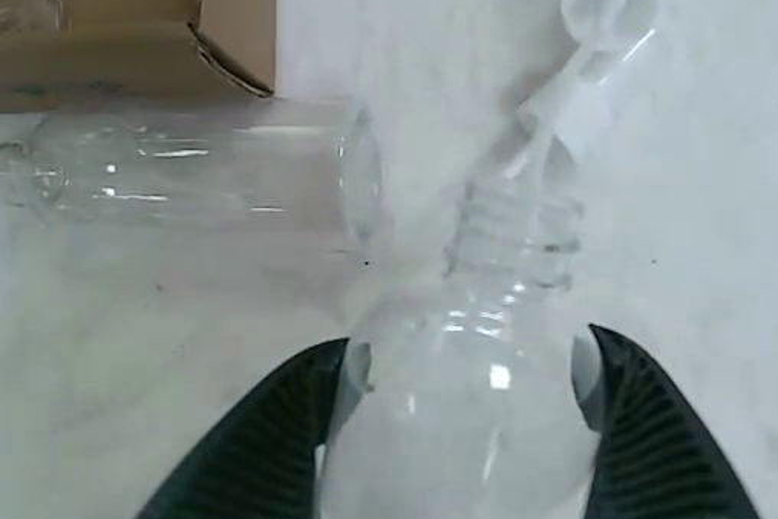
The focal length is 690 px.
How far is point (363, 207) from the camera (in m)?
0.207
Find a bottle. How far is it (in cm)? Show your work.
Location: (267, 166)
Endpoints: (179, 228), (183, 111)
Span in the image = sqrt((183 - 179)^2 + (228 - 111)^2) = 117 px
Real span ≈ 3.6 cm
Distance from the camera = focal length * real span / span in the image = 690 * 3.6 / 117 = 21.2 cm
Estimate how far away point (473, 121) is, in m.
0.205
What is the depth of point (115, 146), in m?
0.216
